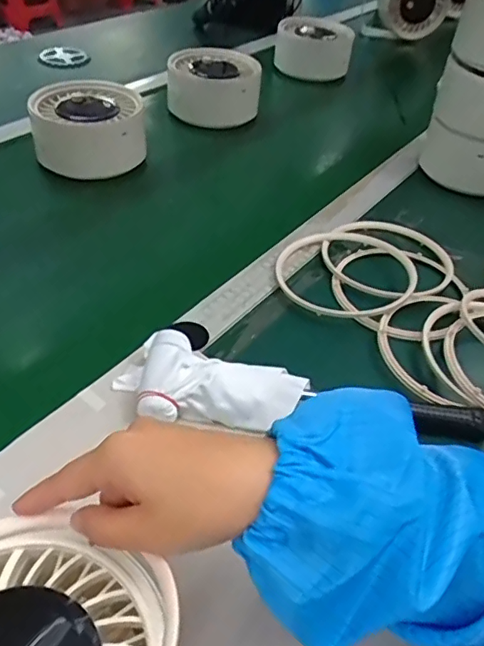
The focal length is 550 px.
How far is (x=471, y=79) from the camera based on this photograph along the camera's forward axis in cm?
66.0

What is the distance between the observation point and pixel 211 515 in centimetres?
23.5

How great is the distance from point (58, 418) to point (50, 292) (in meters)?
0.521

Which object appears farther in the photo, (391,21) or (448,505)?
(391,21)

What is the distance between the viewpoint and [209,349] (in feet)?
1.591

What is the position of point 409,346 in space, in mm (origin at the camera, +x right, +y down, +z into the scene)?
(152, 22, 504)

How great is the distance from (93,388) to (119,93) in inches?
17.99

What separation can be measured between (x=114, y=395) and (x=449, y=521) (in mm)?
265

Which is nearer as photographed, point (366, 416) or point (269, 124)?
point (366, 416)

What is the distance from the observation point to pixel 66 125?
64.0cm

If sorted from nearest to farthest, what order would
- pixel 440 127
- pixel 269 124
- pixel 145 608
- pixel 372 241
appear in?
1. pixel 145 608
2. pixel 372 241
3. pixel 440 127
4. pixel 269 124

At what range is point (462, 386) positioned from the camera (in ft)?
1.484

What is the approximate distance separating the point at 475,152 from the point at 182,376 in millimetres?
511

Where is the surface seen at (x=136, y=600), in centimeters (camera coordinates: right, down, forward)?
(-5.0, 13.1, 26.4)

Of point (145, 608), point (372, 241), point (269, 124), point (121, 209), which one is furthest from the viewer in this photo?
point (269, 124)

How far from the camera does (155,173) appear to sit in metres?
0.791

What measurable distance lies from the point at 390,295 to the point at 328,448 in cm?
31.5

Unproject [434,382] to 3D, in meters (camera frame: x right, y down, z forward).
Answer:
(0.164, 0.051, 0.474)

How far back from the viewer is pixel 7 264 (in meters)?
0.869

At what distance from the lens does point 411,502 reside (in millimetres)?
222

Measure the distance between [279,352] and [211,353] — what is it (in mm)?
59

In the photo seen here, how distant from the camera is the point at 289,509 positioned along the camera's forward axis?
0.743 ft

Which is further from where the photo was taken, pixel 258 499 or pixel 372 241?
pixel 372 241
